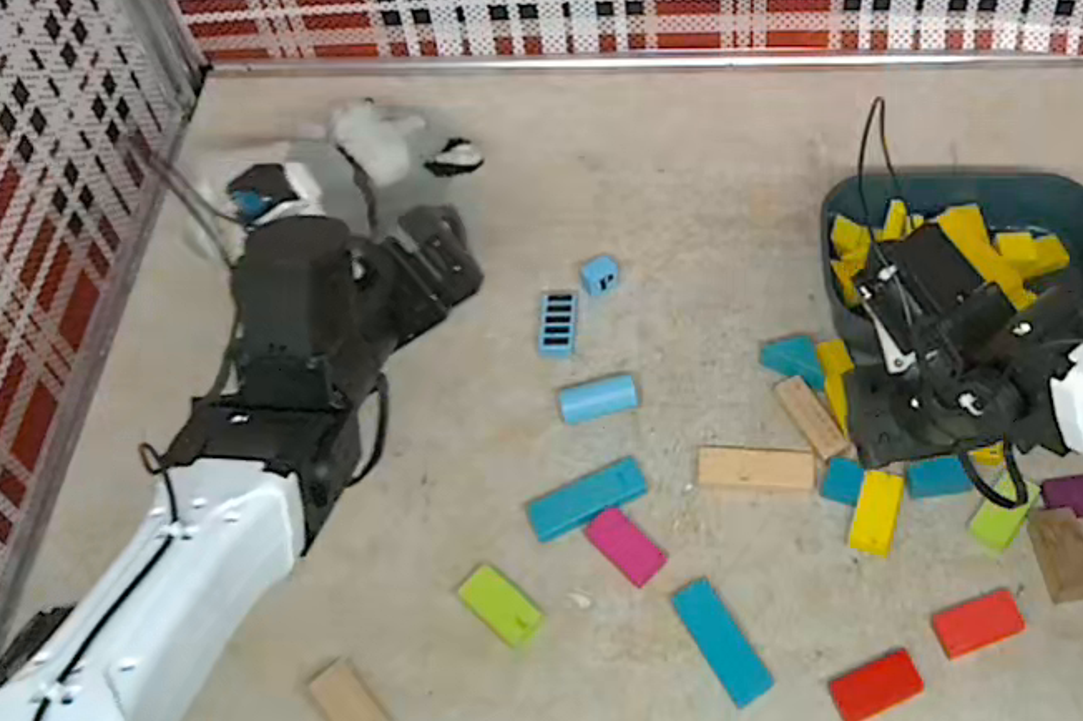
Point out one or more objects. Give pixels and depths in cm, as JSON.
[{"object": "teal triangular block", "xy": [796, 354], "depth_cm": 99.6}]
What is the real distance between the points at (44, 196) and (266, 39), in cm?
29.6
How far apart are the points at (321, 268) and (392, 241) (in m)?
0.116
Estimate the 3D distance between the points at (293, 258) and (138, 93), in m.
0.675
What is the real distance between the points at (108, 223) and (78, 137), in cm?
9.3
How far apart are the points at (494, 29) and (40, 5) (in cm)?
41.6
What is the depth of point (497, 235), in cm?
111.1
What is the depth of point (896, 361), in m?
0.810
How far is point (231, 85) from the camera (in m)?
1.241
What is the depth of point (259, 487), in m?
0.580
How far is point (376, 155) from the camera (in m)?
1.055
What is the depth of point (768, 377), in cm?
99.9
